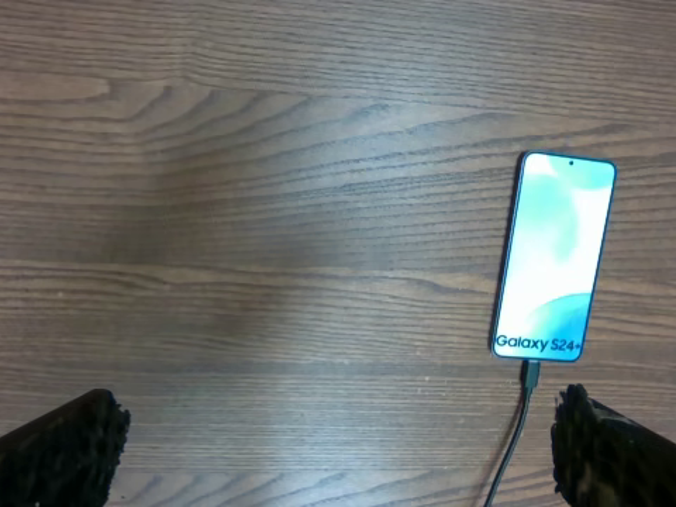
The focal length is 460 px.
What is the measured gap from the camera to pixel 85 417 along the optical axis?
83 millimetres

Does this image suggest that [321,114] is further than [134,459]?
No

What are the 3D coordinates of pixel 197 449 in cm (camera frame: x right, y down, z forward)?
(-10.6, 14.9, 34.6)

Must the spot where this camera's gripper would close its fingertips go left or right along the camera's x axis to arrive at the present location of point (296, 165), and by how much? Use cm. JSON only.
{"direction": "left", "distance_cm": 3.0}

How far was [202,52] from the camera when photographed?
1.000 ft

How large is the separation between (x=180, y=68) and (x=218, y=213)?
0.325 ft

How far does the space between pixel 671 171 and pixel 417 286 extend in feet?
0.723

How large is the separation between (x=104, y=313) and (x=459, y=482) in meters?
0.306

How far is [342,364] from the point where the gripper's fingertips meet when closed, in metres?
0.257

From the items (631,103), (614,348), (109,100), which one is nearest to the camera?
(109,100)

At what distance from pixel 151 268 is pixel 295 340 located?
0.114 meters

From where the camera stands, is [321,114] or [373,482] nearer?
[321,114]

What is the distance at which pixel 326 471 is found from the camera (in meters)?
0.359

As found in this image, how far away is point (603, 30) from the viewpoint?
0.330 m

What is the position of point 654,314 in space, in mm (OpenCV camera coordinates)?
(260, 50, 369)

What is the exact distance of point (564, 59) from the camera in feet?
1.082

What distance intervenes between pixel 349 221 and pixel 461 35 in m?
0.153

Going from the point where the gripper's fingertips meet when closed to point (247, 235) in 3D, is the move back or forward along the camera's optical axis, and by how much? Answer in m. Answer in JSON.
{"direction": "forward", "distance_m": 0.230}

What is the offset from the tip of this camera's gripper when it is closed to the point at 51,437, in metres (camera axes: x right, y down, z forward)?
(-0.047, -0.004, -0.021)

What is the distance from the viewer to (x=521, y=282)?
13.55 inches

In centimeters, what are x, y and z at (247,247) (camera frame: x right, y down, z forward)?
(-6.4, -0.5, 32.7)

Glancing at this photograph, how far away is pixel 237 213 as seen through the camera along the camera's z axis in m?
0.323

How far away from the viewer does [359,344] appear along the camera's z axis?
34.6 centimetres

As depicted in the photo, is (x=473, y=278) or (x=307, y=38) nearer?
(x=307, y=38)

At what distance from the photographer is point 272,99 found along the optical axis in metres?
0.313

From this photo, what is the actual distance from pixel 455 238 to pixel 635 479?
278 millimetres

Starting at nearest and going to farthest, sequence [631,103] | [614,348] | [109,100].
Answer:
1. [109,100]
2. [631,103]
3. [614,348]
